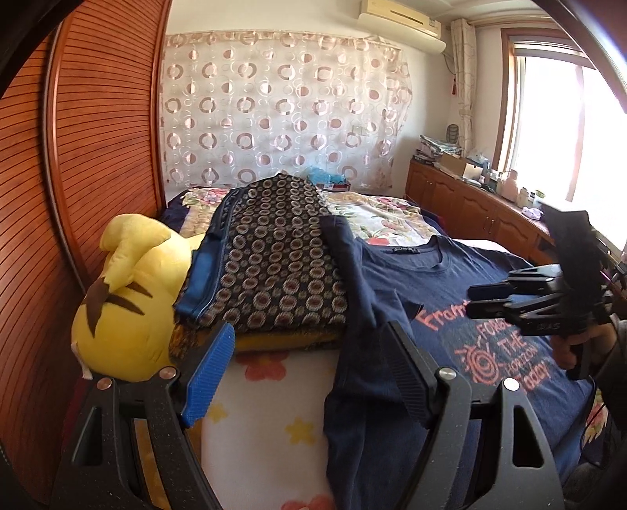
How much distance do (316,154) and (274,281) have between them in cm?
195.4

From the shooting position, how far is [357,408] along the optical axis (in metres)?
0.16

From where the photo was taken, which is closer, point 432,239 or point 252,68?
point 432,239

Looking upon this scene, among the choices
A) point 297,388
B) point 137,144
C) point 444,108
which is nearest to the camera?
point 297,388

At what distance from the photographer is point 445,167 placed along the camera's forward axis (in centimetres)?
166.8

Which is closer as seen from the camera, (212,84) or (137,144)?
(137,144)

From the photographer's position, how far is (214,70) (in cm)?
136.0

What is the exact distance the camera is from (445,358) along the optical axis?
0.23 m

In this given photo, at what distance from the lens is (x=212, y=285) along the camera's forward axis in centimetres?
22.3

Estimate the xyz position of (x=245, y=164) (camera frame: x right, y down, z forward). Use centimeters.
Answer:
(-53.4, -83.9, 187.9)

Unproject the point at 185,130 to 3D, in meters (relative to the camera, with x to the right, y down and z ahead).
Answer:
(-1.031, -1.114, 1.608)

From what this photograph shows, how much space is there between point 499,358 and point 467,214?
1.63m

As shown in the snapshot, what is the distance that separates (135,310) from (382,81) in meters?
2.29

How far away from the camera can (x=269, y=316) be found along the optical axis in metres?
0.20

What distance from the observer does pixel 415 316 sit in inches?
11.30

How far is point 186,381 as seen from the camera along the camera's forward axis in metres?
0.07

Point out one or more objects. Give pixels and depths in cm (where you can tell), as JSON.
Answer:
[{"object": "yellow plush toy", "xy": [129, 298], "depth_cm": 34.5}, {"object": "navy T-shirt", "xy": [451, 298], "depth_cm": 32.4}, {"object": "wooden slatted wardrobe", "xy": [90, 157]}, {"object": "low wooden cabinet", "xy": [470, 200], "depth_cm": 143.6}, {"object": "floral bedspread", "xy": [384, 216], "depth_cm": 124.0}]

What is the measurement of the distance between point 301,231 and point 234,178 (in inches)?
73.51
